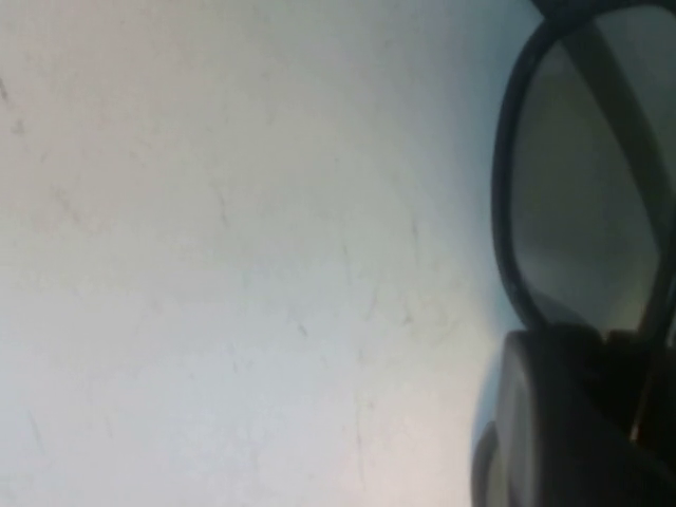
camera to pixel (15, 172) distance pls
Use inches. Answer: 5.8 in
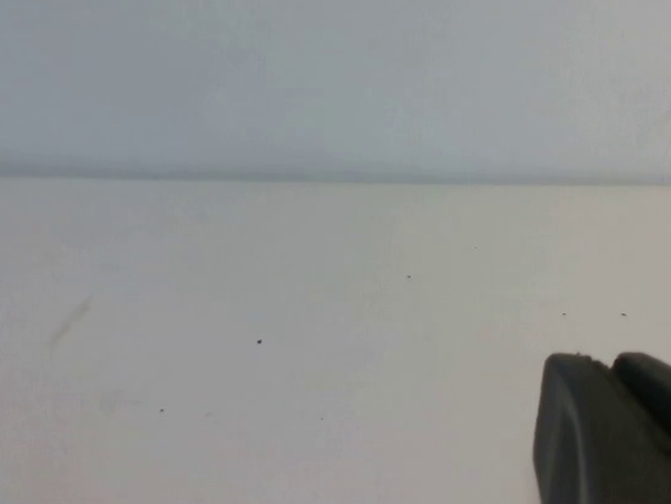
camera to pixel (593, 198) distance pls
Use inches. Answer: 28.3 in
